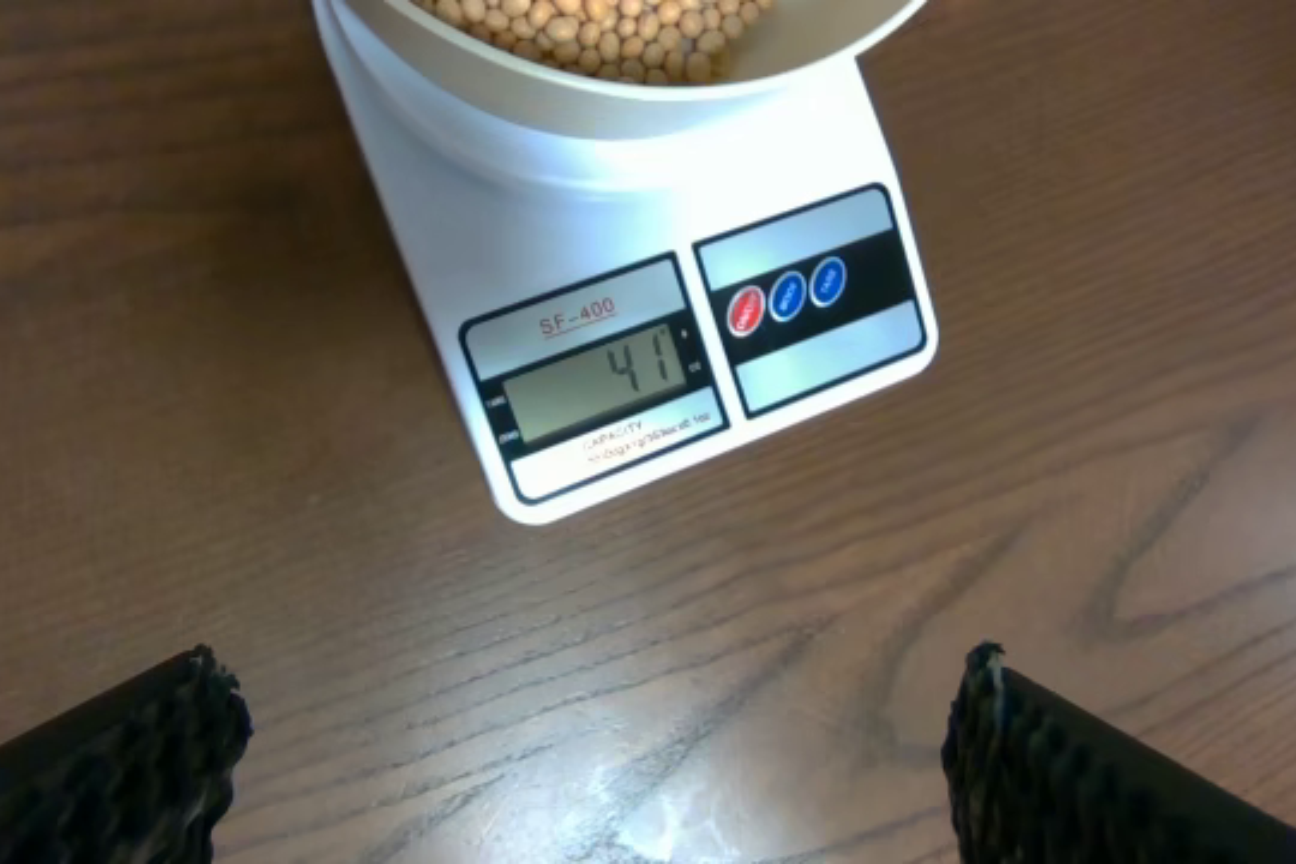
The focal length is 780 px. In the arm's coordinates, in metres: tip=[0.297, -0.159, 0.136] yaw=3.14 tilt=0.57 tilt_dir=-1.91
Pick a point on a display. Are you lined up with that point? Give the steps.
Display: pixel (620, 373)
Where the gripper would land: (499, 580)
Error right in the picture ≈ 0.033 m
Error up in the picture ≈ 0.061 m
Picture right, in the arm's axes = (cos(yaw), sin(yaw)) = (cos(3.14), sin(3.14)) = (-1.000, 0.002)
Picture up, in the arm's axes = (-sin(yaw), cos(yaw)) = (-0.002, -1.000)
Move = error right × picture right + error up × picture up = 0.033 × (-1.000, 0.002) + 0.061 × (-0.002, -1.000) = (-0.033, -0.061) m
Target = tip + move = (0.297, -0.159) + (-0.033, -0.061) = (0.264, -0.220) m
Distance to move = √((-0.033)² + (-0.061)²) = 0.069 m
Lined up (within 0.02 m)? 0.069 ≥ 0.02, so no
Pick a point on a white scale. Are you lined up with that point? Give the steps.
White scale: pixel (673, 279)
Where the gripper would land: (499, 580)
Error right in the picture ≈ 0.047 m
Error up in the picture ≈ 0.089 m
Picture right, in the arm's axes = (cos(yaw), sin(yaw)) = (cos(3.14), sin(3.14)) = (-1.000, 0.002)
Picture up, in the arm's axes = (-sin(yaw), cos(yaw)) = (-0.002, -1.000)
Move = error right × picture right + error up × picture up = 0.047 × (-1.000, 0.002) + 0.089 × (-0.002, -1.000) = (-0.047, -0.089) m
Target = tip + move = (0.297, -0.159) + (-0.047, -0.089) = (0.250, -0.248) m
Distance to move = √((-0.047)² + (-0.089)²) = 0.101 m
Lined up (within 0.02 m)? 0.101 ≥ 0.02, so no
